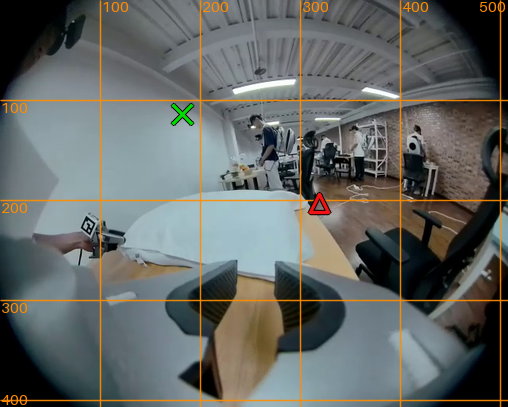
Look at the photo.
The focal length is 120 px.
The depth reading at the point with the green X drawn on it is 1.70 m.
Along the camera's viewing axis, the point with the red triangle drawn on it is 2.29 m out.
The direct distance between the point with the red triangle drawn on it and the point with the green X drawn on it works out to 3.18 m.
